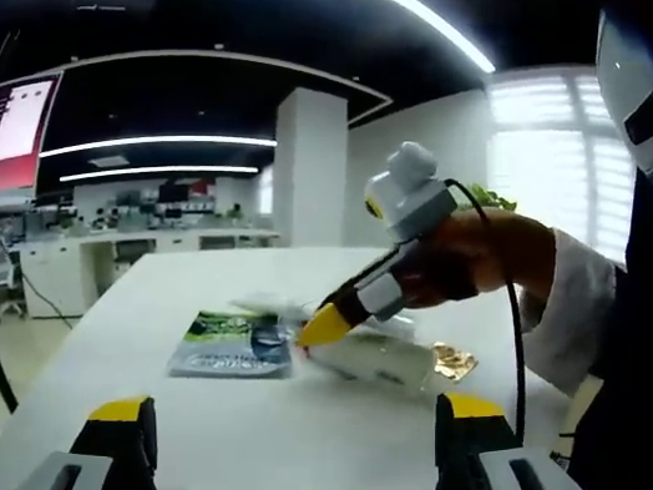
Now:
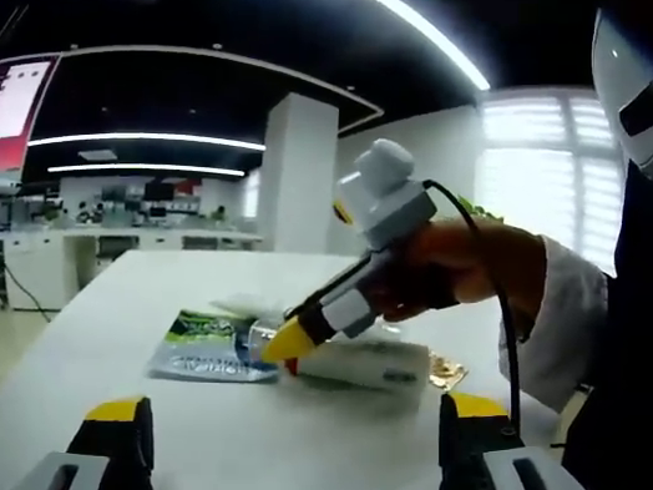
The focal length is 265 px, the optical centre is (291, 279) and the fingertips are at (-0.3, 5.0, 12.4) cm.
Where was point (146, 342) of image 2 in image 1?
[166, 343]
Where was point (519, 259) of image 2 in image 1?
[530, 249]
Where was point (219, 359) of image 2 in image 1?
[236, 355]
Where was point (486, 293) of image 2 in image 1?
[501, 282]
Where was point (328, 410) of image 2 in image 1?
[341, 404]
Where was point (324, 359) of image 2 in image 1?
[337, 353]
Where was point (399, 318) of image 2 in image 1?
[421, 306]
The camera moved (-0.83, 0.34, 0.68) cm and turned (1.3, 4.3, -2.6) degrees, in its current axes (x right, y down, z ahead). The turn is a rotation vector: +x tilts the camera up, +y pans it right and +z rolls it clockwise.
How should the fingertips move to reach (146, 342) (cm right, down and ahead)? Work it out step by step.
In image 1: (166, 343)
Lens distortion: too large to triangulate
Depth by eye ≈ 25.4 cm
Right of the camera ≈ -16.0 cm
Down from the camera ≈ 6.9 cm
From the fingertips = (right, down, depth) − fingertips = (-16.0, 6.9, 25.4) − (-0.3, 5.0, 12.4) = (-15.7, 1.9, 13.0) cm
Between the fingers? no
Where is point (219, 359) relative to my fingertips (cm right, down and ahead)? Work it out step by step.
In image 1: (236, 355)
Lens distortion: small
Corrected for the turn = (236, 355) rotated by (-1.3, -4.3, 2.6) degrees = (211, 360)
Shift in x = 211 − 219 = -8 px, too small to triangulate
Depth by eye ≈ 23.7 cm
Right of the camera ≈ -6.8 cm
Down from the camera ≈ 7.6 cm
From the fingertips = (right, down, depth) − fingertips = (-6.8, 7.6, 23.7) − (-0.3, 5.0, 12.4) = (-6.5, 2.6, 11.3) cm
Between the fingers? no
